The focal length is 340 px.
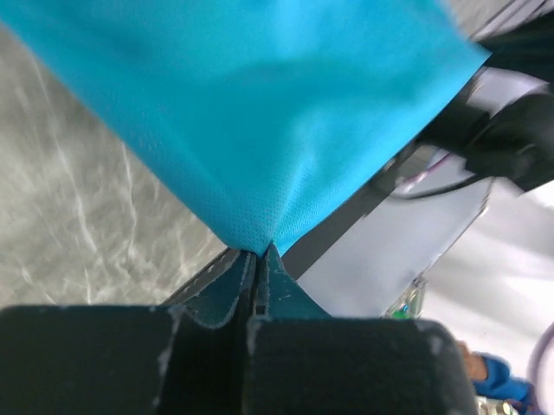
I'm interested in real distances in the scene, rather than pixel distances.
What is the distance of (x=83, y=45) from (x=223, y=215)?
0.095m

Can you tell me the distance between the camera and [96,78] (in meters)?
0.141

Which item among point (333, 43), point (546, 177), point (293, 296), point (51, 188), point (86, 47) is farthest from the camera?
point (546, 177)

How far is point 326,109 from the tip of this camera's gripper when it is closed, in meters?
0.082

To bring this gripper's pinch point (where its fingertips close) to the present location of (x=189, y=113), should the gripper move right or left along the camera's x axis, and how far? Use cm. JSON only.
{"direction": "left", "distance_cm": 3.4}

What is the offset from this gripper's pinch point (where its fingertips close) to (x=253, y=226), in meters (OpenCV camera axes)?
(-0.003, -0.011, -0.012)

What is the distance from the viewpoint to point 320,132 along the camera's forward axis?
0.169m

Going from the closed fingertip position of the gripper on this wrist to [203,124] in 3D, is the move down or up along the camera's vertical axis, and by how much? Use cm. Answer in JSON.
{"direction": "up", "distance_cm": 5.7}

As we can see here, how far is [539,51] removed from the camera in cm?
19.7

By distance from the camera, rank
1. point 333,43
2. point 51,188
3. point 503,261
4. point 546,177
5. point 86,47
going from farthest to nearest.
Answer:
point 503,261, point 546,177, point 333,43, point 51,188, point 86,47

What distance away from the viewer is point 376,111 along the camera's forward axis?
18.5 centimetres

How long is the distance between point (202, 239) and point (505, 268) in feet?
3.365

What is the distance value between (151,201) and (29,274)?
0.255 feet

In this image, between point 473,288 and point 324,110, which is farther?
point 473,288

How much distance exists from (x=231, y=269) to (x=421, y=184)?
454mm

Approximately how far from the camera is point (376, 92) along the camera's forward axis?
19.2 cm

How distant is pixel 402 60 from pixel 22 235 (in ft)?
0.780

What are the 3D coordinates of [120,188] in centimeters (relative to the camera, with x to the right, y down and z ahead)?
(-9.2, -1.2, 20.0)

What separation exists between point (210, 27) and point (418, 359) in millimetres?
179

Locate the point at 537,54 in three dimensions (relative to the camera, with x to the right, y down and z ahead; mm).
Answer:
(155, -92, 199)

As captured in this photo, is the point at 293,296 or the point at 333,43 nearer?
the point at 293,296

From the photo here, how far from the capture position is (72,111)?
164 millimetres

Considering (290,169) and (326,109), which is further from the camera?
(326,109)

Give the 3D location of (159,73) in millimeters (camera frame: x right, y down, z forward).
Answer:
(-54, -63, 157)

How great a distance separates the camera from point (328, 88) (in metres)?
0.185

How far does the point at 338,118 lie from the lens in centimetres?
17.6

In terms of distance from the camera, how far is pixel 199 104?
0.160m
